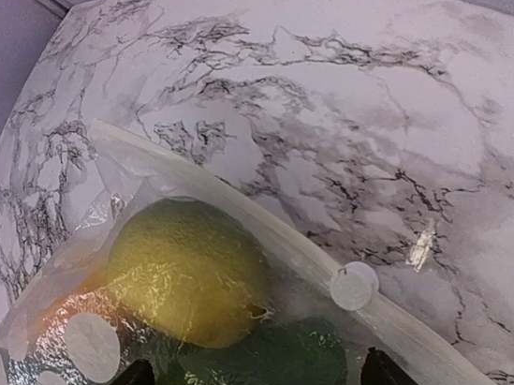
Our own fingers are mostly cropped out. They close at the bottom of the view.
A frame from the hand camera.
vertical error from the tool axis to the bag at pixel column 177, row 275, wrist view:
1.9 cm up
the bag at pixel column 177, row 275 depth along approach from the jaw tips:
2.8 cm
